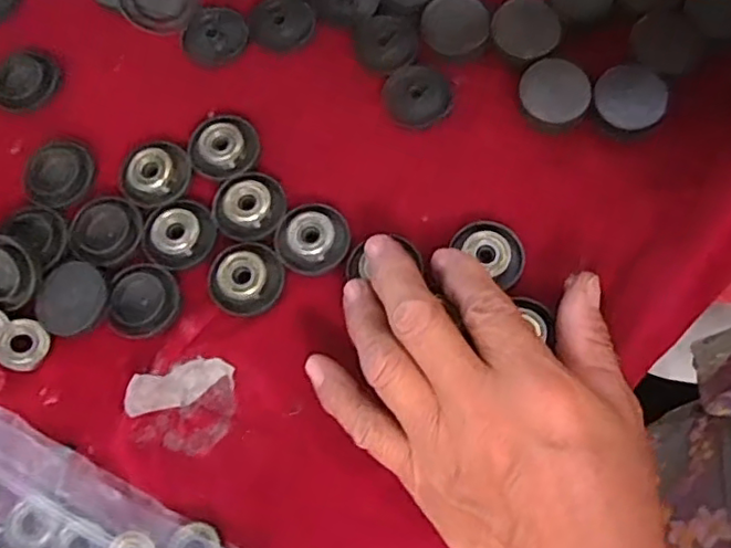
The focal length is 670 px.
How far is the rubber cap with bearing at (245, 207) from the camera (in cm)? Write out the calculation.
Opposite edges: (213, 207), (286, 207)
Physical span: about 3.4 cm
Apparent span = 286 - 213 = 73 px
Depth = focal length * physical span / apparent span = 670 * 3.4 / 73 = 31.2 cm
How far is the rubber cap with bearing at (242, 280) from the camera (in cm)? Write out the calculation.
Opposite edges: (209, 280), (285, 280)
Physical span: about 3.4 cm
Apparent span = 285 - 209 = 76 px
Depth = focal length * physical span / apparent span = 670 * 3.4 / 76 = 30.0 cm
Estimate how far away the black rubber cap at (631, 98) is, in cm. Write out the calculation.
Opposite edges: (592, 98), (669, 98)
Physical span: about 3.5 cm
Apparent span = 669 - 592 = 77 px
Depth = focal length * physical span / apparent span = 670 * 3.5 / 77 = 30.5 cm
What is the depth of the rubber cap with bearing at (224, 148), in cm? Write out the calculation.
Opposite edges: (188, 148), (260, 148)
Physical span: about 3.4 cm
Apparent span = 260 - 188 = 72 px
Depth = focal length * physical span / apparent span = 670 * 3.4 / 72 = 31.6 cm
